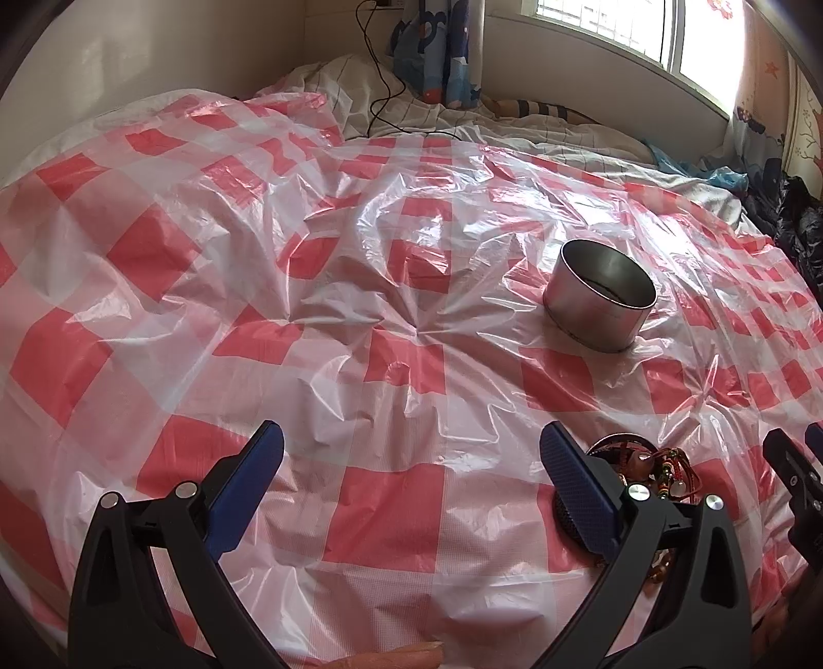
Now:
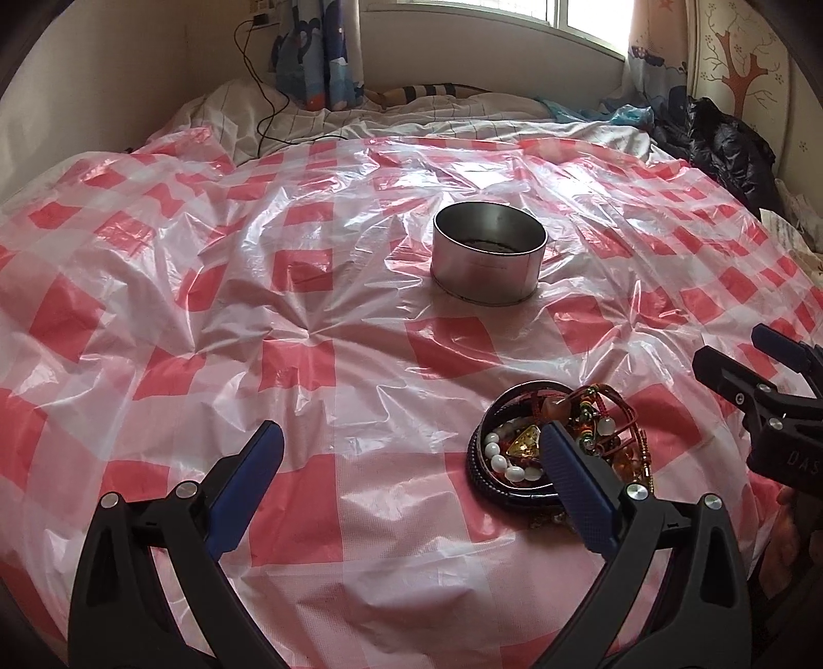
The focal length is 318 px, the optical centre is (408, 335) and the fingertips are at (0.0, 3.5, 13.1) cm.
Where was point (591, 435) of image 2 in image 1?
[667, 494]
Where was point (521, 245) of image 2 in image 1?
[629, 296]
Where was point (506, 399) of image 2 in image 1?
[601, 444]
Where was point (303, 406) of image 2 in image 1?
[413, 409]
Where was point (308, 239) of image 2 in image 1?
[427, 234]
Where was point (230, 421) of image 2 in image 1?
[328, 405]
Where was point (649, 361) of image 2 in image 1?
[714, 436]
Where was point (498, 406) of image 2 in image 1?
[593, 449]
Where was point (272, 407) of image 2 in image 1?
[379, 402]
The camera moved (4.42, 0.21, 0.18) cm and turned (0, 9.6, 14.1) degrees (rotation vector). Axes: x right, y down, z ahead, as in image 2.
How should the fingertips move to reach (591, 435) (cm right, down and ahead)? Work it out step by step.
Match in image 1: (667, 494)
Lens distortion: too large to triangulate
Depth ~ 13.0 cm
Right of the camera ~ 8.9 cm
Down from the camera ~ 4.9 cm
Offset = (right, down, depth) - fingertips = (8.9, 4.9, 13.0) - (0.0, 3.5, 13.1) = (8.9, 1.4, -0.1) cm
Would closing now pinch that exact spot? no
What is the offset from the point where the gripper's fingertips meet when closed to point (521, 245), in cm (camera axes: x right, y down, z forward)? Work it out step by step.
Match in image 1: (629, 296)
Lens distortion: too large to triangulate
Depth ~ 27.6 cm
Right of the camera ~ 10.5 cm
Down from the camera ~ -8.4 cm
Offset = (right, down, depth) - fingertips = (10.5, -8.4, 27.6) - (0.0, 3.5, 13.1) = (10.5, -11.9, 14.5) cm
Would closing now pinch that exact spot? no
